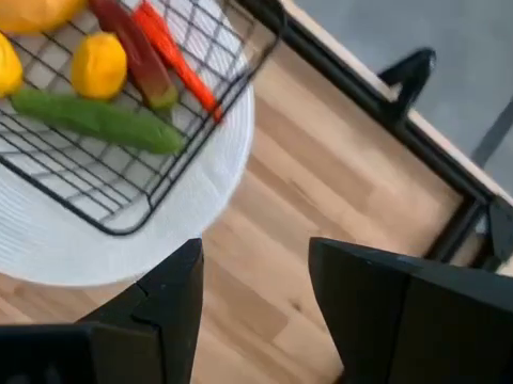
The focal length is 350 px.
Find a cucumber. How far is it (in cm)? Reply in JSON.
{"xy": [92, 117], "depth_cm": 33.3}
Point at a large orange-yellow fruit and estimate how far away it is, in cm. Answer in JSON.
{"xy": [16, 17], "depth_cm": 32.2}
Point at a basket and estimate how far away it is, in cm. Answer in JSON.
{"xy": [102, 177], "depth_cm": 36.9}
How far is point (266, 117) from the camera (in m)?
0.396
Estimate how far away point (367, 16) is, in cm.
134.5
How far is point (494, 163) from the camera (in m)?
1.422
